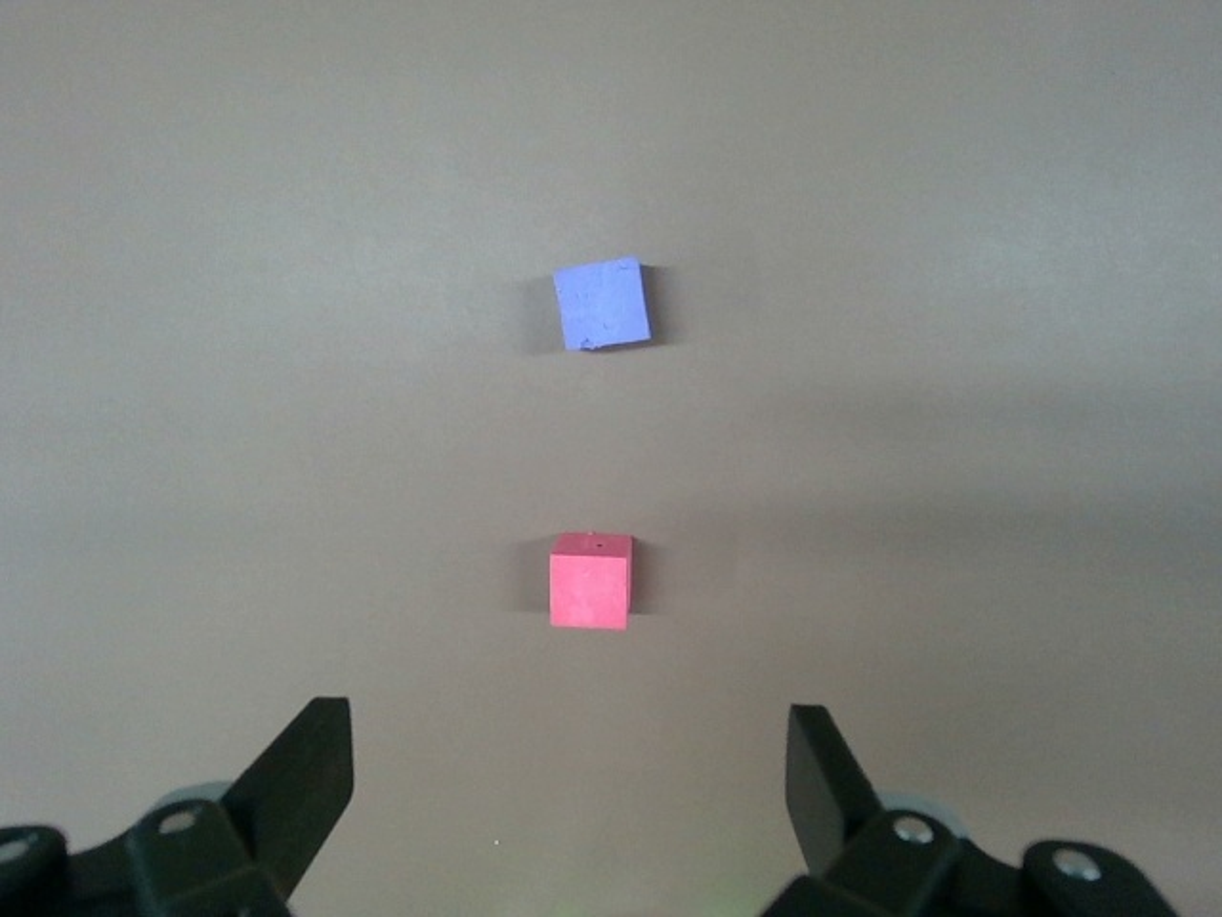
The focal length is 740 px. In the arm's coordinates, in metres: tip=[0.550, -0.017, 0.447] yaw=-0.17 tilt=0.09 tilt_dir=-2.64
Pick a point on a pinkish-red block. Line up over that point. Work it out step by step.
Pinkish-red block: pixel (592, 564)
Going straight down, the gripper lands at: (644, 462)
Offset right in the image ~ -0.039 m
Offset up in the image ~ -0.072 m
Image right, in the arm's axes = (cos(yaw), sin(yaw)) = (cos(-0.17), sin(-0.17)) = (0.986, -0.169)
Image up, in the arm's axes = (-sin(yaw), cos(yaw)) = (0.169, 0.986)
Move = offset right * image right + offset up * image up = -0.039 * (0.986, -0.169) + (-0.072) * (0.169, 0.986) = (-0.051, -0.064) m
Goal = tip + move = (0.550, -0.017) + (-0.051, -0.064) = (0.499, -0.081) m
Distance to move = sqrt((-0.051)**2 + (-0.064)**2) = 0.082 m
Already lined up (within 0.02 m)? 0.082 >= 0.02, so no
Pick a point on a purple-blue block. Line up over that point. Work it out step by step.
Purple-blue block: pixel (600, 295)
Going straight down, the gripper lands at: (644, 462)
Offset right in the image ~ -0.027 m
Offset up in the image ~ 0.130 m
Image right, in the arm's axes = (cos(yaw), sin(yaw)) = (cos(-0.17), sin(-0.17)) = (0.986, -0.169)
Image up, in the arm's axes = (-sin(yaw), cos(yaw)) = (0.169, 0.986)
Move = offset right * image right + offset up * image up = -0.027 * (0.986, -0.169) + 0.130 * (0.169, 0.986) = (-0.005, 0.133) m
Goal = tip + move = (0.550, -0.017) + (-0.005, 0.133) = (0.545, 0.116) m
Distance to move = sqrt((-0.005)**2 + 0.133**2) = 0.133 m
Already lined up (within 0.02 m)? 0.133 >= 0.02, so no
